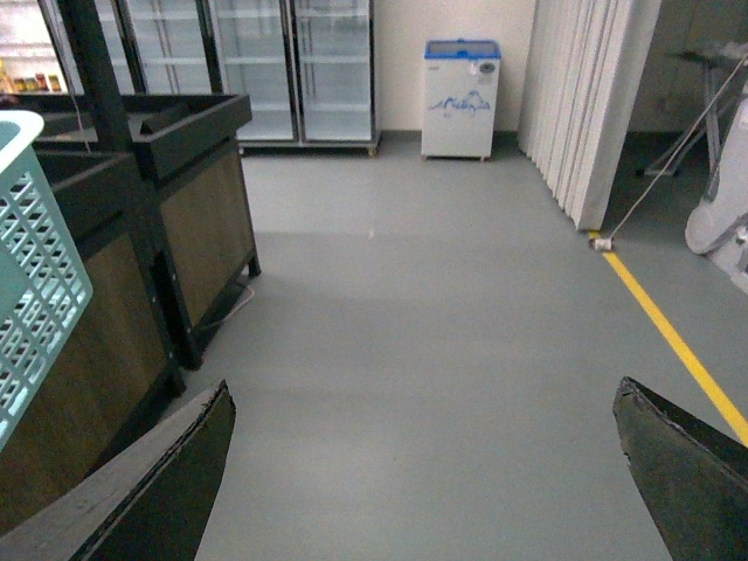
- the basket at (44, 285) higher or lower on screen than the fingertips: higher
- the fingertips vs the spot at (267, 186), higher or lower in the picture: lower
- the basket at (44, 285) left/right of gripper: left
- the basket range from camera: 371 mm
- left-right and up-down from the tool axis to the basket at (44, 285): left by 274 mm, down by 116 mm
